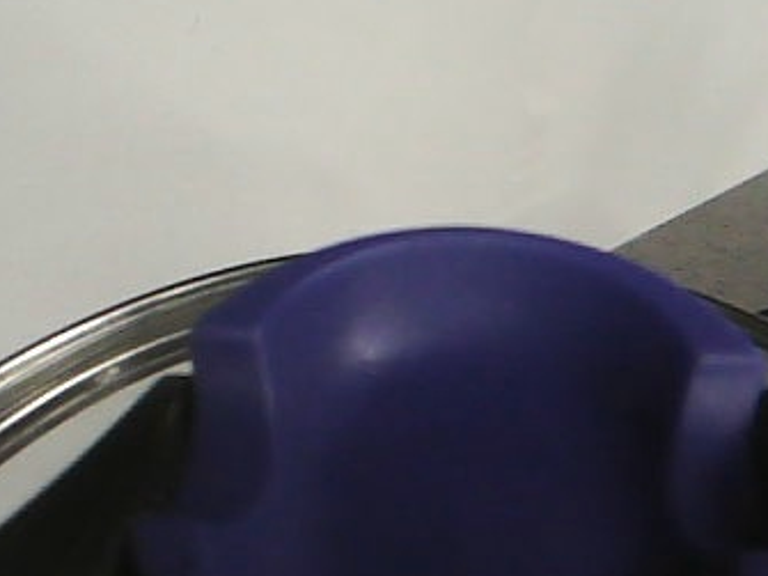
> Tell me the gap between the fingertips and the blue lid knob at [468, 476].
0.8 cm
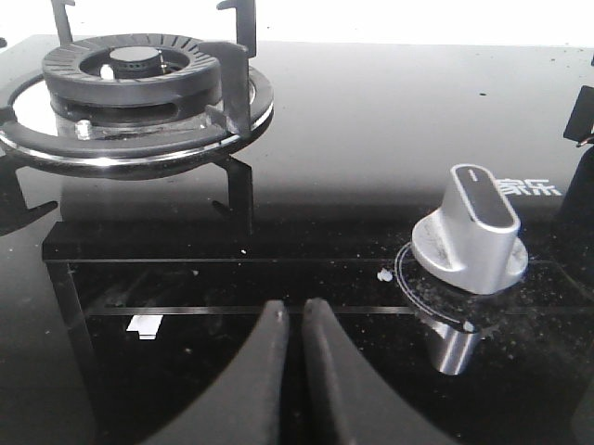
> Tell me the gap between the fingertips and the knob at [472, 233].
7.5 cm
